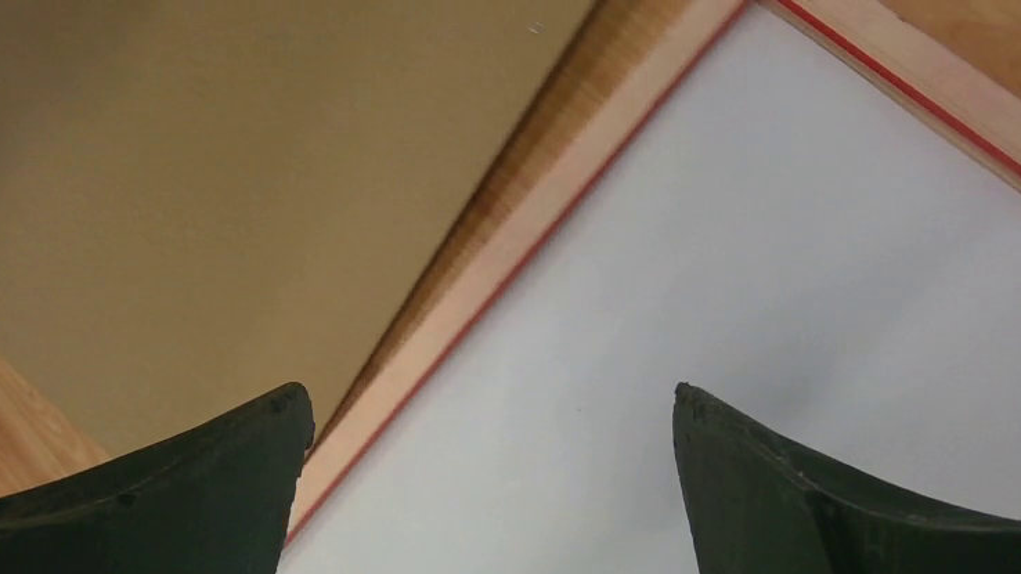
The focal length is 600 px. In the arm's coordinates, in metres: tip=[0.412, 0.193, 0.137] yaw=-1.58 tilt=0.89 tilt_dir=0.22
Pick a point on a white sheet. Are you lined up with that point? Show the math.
White sheet: pixel (797, 263)
Spot straight below the gripper: (570, 363)
Offset right in the image: about 0.092 m
Offset up in the image: about 0.041 m
Image right, in the arm's axes = (cos(yaw), sin(yaw)) = (cos(-1.58), sin(-1.58)) = (-0.009, -1.000)
Image up, in the arm's axes = (-sin(yaw), cos(yaw)) = (1.000, -0.009)
Move = offset right * image right + offset up * image up = 0.092 * (-0.009, -1.000) + 0.041 * (1.000, -0.009) = (0.040, -0.092) m
Target = tip + move = (0.412, 0.193) + (0.040, -0.092) = (0.452, 0.101) m
Distance to move = sqrt(0.040^2 + (-0.092)^2) = 0.100 m
Lined up (within 0.02 m)? 0.100 >= 0.02, so no
